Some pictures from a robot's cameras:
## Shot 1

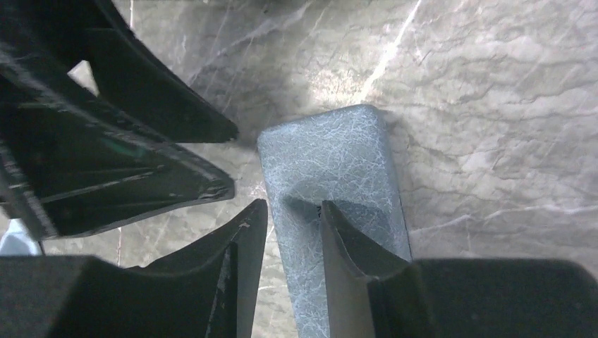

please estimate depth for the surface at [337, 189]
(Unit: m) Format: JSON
{"result_m": 0.149}
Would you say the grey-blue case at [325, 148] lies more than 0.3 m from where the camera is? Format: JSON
{"result": false}
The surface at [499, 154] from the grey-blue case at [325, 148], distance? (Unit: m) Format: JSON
{"result_m": 0.088}
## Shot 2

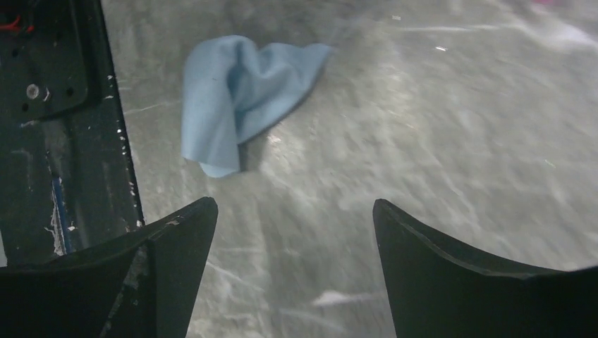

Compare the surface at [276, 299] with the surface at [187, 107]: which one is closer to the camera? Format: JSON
{"result": "surface at [187, 107]"}
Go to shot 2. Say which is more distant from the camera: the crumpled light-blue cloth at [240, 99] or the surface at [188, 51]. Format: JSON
{"result": "surface at [188, 51]"}
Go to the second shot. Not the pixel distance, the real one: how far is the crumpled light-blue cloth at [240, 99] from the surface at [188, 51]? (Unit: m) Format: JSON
{"result_m": 0.062}
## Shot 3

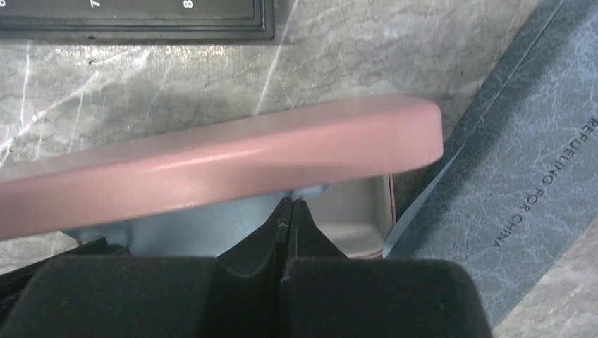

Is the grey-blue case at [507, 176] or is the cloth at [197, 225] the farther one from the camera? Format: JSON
{"result": "cloth"}
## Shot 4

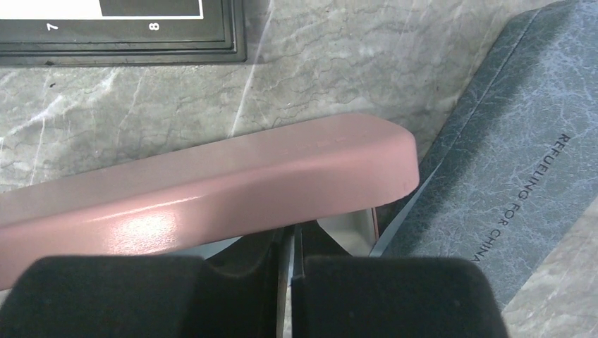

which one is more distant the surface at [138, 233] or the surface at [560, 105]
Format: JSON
{"result": "surface at [560, 105]"}
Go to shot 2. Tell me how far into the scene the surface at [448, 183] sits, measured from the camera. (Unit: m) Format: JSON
{"result_m": 0.164}
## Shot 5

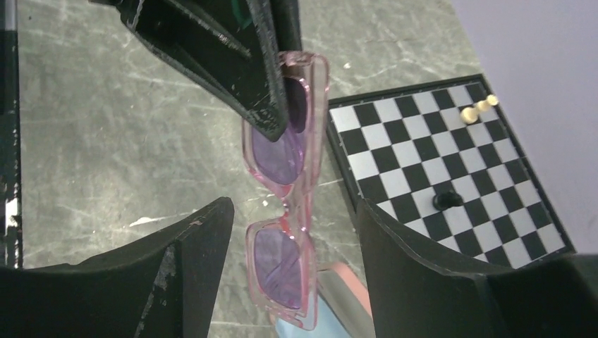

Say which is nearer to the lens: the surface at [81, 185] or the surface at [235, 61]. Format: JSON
{"result": "surface at [235, 61]"}
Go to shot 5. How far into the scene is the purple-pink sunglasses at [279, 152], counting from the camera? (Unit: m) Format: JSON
{"result_m": 0.147}
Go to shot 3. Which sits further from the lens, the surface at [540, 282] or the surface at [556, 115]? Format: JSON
{"result": "surface at [540, 282]"}
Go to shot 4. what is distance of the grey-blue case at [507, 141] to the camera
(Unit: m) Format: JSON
{"result_m": 0.124}
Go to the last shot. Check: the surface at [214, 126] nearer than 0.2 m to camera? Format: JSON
{"result": false}
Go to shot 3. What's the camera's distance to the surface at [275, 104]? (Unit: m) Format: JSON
{"result_m": 0.152}
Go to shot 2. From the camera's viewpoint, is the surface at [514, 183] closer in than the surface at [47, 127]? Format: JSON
{"result": true}
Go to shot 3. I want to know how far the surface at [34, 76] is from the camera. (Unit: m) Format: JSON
{"result_m": 0.144}
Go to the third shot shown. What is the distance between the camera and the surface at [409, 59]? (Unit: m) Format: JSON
{"result_m": 0.146}
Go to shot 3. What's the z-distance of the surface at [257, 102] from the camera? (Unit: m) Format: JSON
{"result_m": 0.151}
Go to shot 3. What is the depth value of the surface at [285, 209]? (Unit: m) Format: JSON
{"result_m": 0.125}
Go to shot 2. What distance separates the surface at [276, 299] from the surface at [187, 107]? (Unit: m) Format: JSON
{"result_m": 0.122}
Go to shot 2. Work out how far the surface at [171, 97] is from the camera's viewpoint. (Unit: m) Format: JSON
{"result_m": 0.201}
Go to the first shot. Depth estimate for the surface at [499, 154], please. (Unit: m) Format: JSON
{"result_m": 0.151}
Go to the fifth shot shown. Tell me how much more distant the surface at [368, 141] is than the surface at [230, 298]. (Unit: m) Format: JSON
{"result_m": 0.085}
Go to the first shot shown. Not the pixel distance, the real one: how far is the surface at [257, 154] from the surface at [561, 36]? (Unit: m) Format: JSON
{"result_m": 0.169}
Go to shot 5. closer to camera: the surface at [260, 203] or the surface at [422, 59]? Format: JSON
{"result": "surface at [260, 203]"}
